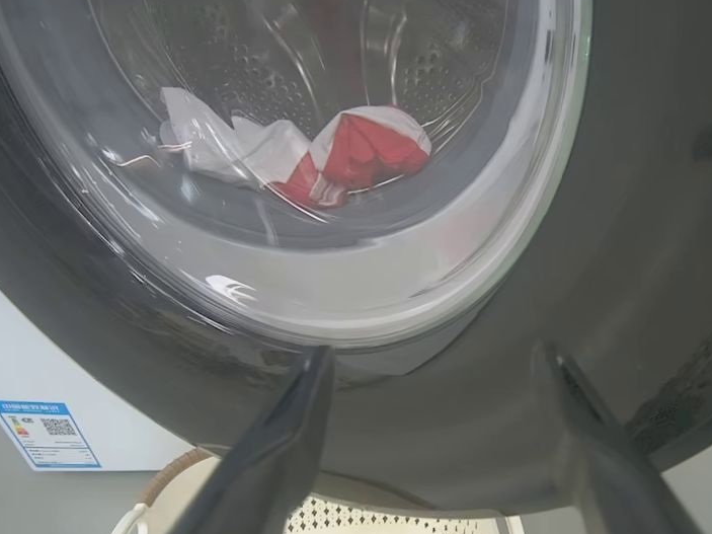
For this image, determine the depth of point (426,140). Answer in meters. Answer in a sentence. It's roughly 0.399m from the lens.
For this image, determine the depth of point (74,427). Answer in meters. Answer in a sentence. It's roughly 0.521m from the lens.
For this image, determine the depth of point (104,509). Answer in meters. Answer in a sentence. It's roughly 0.560m from the lens.
For this image, determine the depth of point (341,522). Answer in meters. Answer in a sentence. It's roughly 0.520m from the lens.
For this image, determine the depth of point (221,176). Answer in meters. Answer in a sentence. It's roughly 0.406m from the lens.
For this image, determine the depth of point (79,488). Answer in meters. Answer in a sentence. It's roughly 0.581m from the lens.
What's the depth to point (465,532) (meters)? Tell me briefly. Maybe 0.448m.
